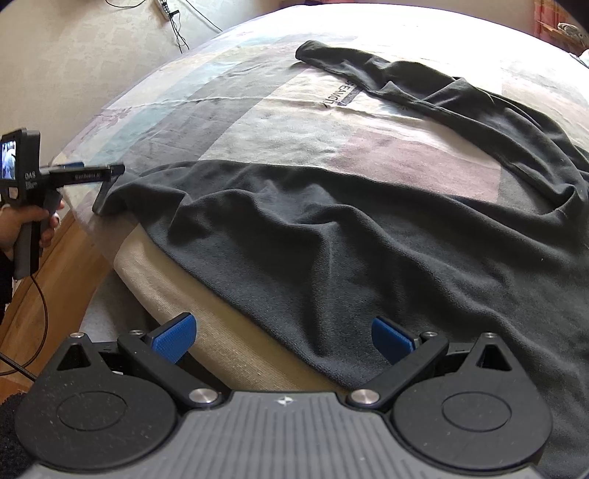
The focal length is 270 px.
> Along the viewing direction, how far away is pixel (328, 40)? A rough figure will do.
roughly 51 centimetres
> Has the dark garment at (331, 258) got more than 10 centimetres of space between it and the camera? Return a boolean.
true
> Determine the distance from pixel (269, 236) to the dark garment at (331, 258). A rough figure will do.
roughly 6 centimetres
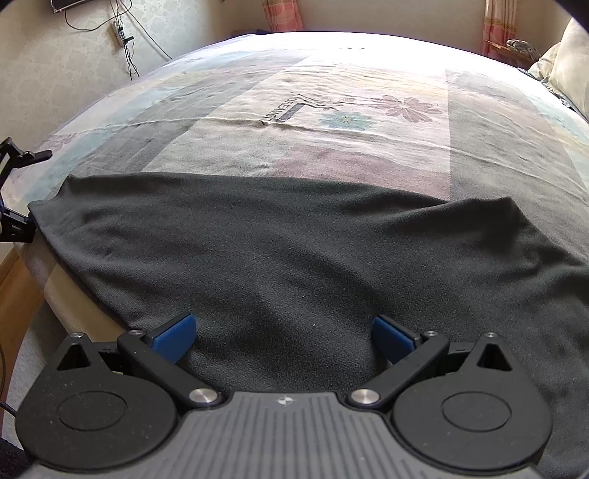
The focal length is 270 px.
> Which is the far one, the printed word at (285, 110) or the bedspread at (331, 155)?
the printed word
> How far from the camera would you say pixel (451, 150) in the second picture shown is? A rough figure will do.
roughly 25 centimetres
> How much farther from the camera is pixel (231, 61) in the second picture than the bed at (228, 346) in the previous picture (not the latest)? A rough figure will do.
47 centimetres
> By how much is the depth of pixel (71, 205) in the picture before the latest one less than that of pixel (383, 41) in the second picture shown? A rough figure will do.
34 centimetres
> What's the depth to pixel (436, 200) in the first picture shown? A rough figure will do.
roughly 19 centimetres
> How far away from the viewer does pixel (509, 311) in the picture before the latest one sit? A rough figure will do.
roughly 14 centimetres
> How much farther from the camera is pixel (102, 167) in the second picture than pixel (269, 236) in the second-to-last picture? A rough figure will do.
12 centimetres
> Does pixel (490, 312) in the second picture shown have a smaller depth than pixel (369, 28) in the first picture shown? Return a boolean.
true
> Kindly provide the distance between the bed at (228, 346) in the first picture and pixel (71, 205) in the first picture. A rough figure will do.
roughly 48 centimetres
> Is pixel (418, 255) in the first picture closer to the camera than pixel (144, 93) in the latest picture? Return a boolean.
true
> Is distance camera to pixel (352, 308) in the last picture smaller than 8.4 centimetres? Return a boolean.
false
